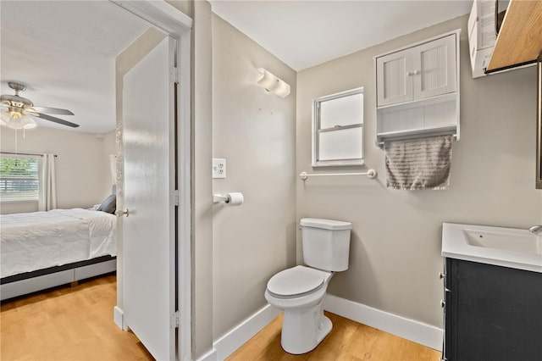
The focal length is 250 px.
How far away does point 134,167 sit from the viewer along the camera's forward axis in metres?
1.75

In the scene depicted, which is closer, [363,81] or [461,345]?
[461,345]

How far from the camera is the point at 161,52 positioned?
4.84 ft

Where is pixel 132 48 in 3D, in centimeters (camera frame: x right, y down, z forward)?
(-108, -102, 192)

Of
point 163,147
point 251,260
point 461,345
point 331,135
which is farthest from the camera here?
point 331,135

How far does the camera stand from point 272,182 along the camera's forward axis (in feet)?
6.72

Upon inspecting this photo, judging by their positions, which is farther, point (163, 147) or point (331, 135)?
point (331, 135)

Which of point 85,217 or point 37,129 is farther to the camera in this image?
point 37,129

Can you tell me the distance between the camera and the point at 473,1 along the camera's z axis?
4.45ft

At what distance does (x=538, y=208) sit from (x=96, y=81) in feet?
12.7

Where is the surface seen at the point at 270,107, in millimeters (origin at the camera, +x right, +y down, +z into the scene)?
(-4, -606, 2041)

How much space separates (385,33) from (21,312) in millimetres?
3838

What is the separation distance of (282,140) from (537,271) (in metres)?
1.69

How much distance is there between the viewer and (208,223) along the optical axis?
1.49 meters

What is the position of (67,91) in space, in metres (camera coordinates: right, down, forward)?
(-2.47, -1.07, 2.99)

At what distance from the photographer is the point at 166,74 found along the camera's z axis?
143 centimetres

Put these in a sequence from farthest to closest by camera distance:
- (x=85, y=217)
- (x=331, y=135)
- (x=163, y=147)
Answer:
(x=85, y=217), (x=331, y=135), (x=163, y=147)

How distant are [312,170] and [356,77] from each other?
0.85 m

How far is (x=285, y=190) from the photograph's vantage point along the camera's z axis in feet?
7.26

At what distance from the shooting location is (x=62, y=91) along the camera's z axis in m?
2.98

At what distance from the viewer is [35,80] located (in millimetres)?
2641

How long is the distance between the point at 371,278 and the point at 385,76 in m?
1.52

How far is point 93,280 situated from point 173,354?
224 centimetres
